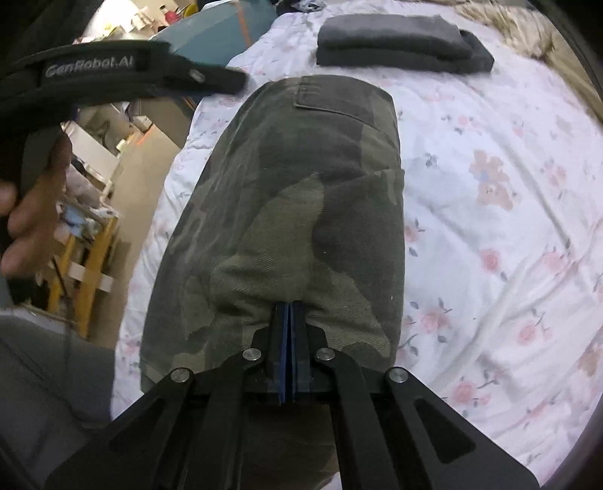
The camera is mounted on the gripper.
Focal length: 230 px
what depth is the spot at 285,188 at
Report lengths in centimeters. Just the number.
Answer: 13.2
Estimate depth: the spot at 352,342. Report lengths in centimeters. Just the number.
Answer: 10.7
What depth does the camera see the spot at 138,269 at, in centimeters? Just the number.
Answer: 25.0
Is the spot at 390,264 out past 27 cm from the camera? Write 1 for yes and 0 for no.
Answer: 0
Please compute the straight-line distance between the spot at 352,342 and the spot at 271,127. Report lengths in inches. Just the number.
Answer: 5.8
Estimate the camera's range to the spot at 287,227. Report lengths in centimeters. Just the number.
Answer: 12.5
